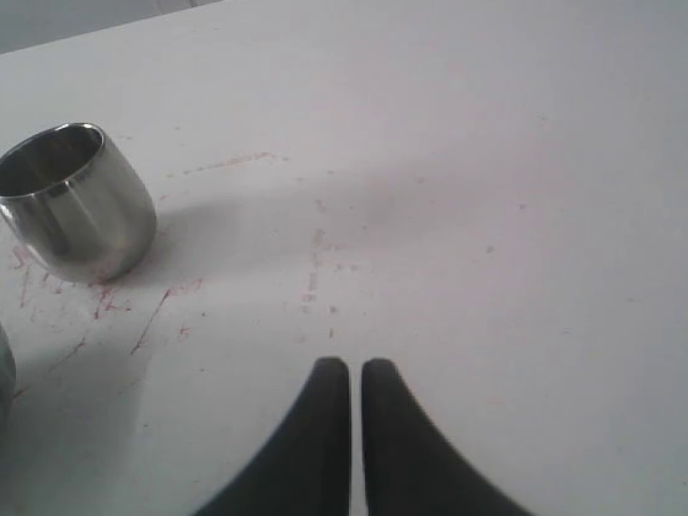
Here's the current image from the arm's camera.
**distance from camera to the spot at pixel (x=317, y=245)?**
The spot at pixel (x=317, y=245) sits about 36.9cm away.

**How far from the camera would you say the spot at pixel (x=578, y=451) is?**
About 25.0cm.

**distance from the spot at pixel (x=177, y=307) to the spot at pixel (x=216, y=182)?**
It's about 11.7cm.

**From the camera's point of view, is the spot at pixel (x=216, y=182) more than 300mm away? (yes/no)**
Yes

